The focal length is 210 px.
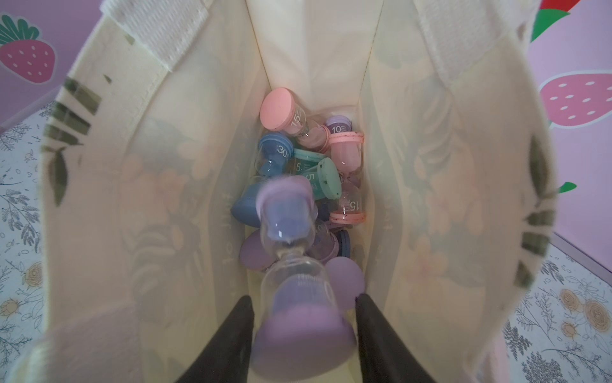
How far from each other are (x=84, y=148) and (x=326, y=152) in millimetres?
215

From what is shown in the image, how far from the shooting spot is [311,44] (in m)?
0.186

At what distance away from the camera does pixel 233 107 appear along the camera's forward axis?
175 mm

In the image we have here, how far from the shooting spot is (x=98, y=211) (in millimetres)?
82

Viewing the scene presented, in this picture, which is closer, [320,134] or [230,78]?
[230,78]

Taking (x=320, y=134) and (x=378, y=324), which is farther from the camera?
(x=320, y=134)

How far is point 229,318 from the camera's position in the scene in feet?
0.259

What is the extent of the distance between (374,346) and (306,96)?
0.738 feet

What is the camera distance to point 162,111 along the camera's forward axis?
0.109 metres

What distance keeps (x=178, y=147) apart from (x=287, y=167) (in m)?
0.124

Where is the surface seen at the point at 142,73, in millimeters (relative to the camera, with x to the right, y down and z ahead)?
(-71, -47, 95)

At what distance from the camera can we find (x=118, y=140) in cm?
9.0

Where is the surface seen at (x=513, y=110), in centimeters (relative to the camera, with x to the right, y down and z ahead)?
(7.2, -2.4, 7.3)

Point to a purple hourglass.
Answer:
[294,285]

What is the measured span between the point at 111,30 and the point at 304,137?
18.2cm

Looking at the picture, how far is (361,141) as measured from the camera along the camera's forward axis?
24.8cm

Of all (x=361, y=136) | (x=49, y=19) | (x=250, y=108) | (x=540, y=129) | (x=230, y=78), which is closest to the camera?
(x=540, y=129)

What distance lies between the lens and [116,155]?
0.295 ft
